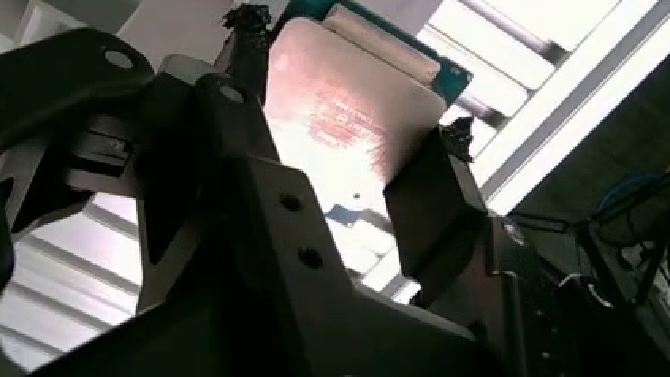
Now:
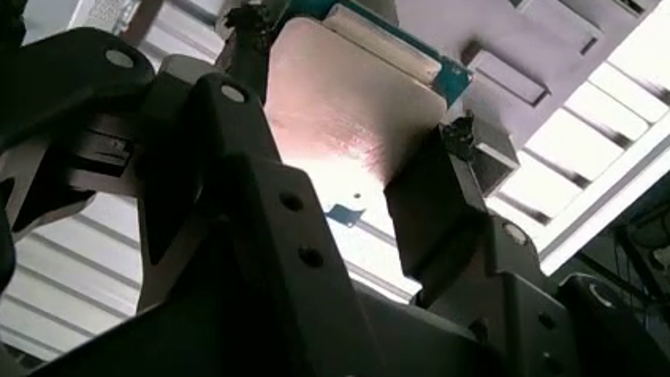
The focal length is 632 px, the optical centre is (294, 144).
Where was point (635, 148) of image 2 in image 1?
[513, 127]
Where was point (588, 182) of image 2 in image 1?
hidden
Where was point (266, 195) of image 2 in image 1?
on the gripper
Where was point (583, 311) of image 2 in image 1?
on the gripper
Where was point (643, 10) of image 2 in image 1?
out of view
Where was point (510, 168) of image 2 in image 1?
hidden
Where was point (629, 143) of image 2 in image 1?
[504, 120]
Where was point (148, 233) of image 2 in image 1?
on the gripper
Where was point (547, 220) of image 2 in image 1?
hidden
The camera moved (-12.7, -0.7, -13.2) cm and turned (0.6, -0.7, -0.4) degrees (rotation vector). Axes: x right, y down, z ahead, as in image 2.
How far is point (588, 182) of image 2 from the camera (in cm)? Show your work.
In image 1: hidden, so can't triangulate
Estimated depth ~ 45.0 cm
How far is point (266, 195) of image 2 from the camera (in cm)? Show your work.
In image 1: it moves with the camera, so can't triangulate
Estimated depth ~ 8.4 cm
